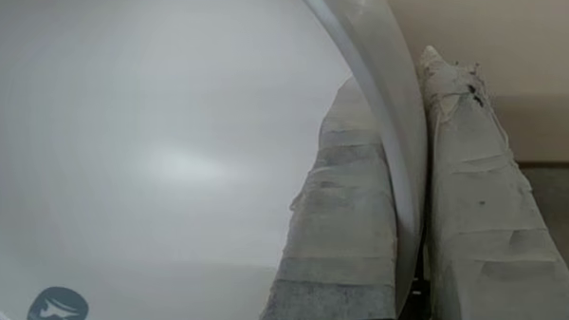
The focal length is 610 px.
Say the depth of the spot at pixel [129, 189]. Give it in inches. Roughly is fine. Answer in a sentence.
From the viewpoint of this photo, the spot at pixel [129, 189] is 8 in away.
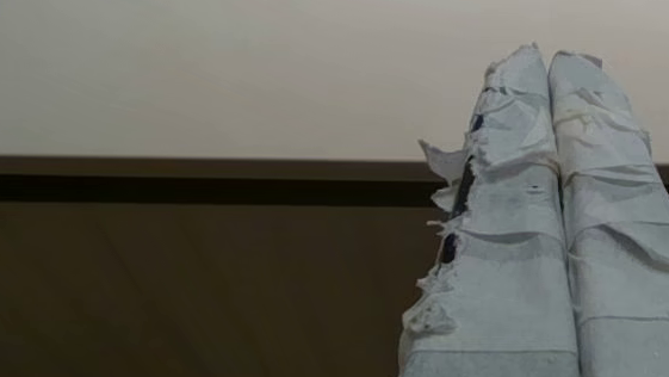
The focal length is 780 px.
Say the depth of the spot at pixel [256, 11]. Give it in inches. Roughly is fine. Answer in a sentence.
From the viewpoint of this photo, the spot at pixel [256, 11] is 10 in away.
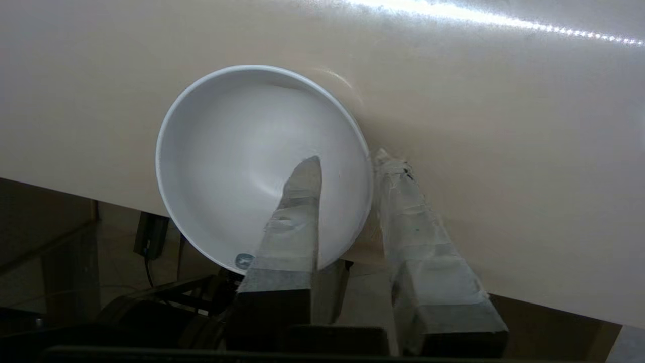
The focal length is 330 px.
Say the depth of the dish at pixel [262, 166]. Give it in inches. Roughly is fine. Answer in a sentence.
From the viewpoint of this photo, the dish at pixel [262, 166] is 8 in away.
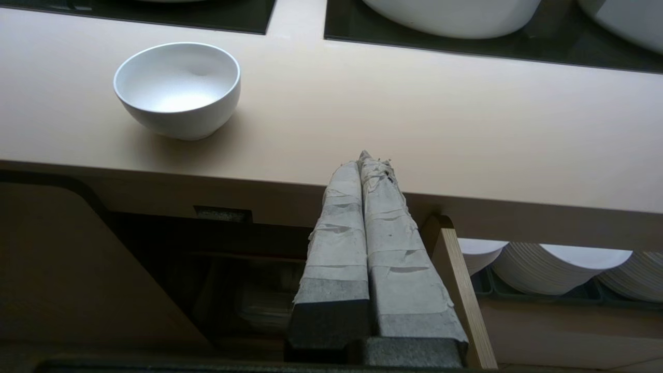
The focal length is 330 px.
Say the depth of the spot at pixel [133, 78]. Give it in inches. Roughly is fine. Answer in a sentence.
From the viewpoint of this photo, the spot at pixel [133, 78] is 13 in away.
